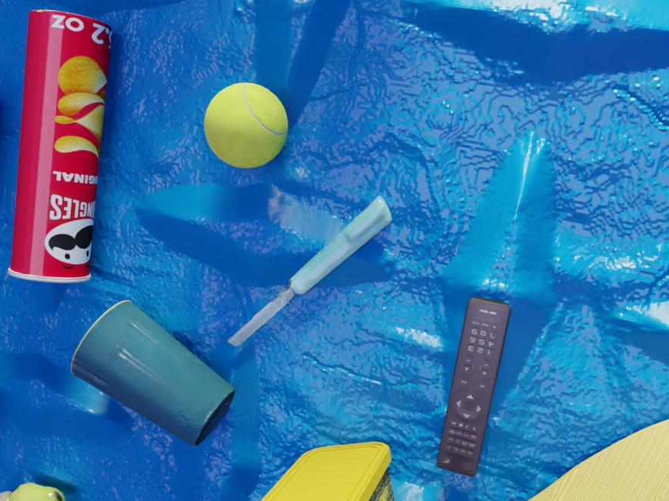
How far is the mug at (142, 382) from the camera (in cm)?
59.1
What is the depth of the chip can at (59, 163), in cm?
60.4
